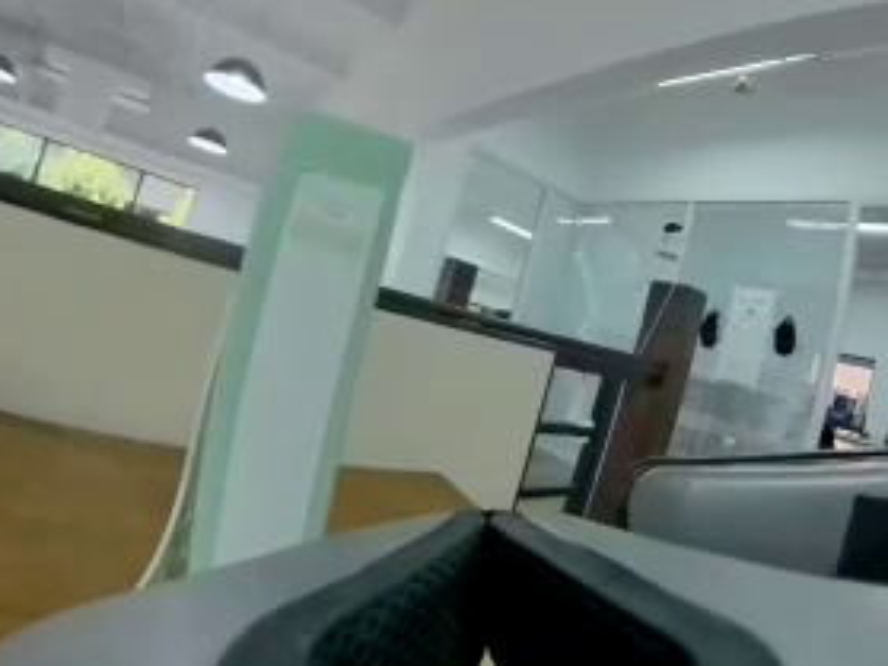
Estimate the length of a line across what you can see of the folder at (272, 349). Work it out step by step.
True size: about 4.5 cm
Endpoints: (221, 338), (358, 369)
Size in pixels = sqrt((358 - 221)^2 + (369 - 338)^2) = 140 px
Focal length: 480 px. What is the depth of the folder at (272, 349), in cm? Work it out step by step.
Depth = focal length * true size / size in pixels = 480 * 4.5 / 140 = 15.4 cm
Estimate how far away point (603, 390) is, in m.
1.30
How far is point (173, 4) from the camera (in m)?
3.85
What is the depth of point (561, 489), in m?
1.22
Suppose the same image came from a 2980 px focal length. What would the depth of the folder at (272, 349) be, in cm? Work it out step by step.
Depth = focal length * true size / size in pixels = 2980 * 4.5 / 140 = 95.8 cm
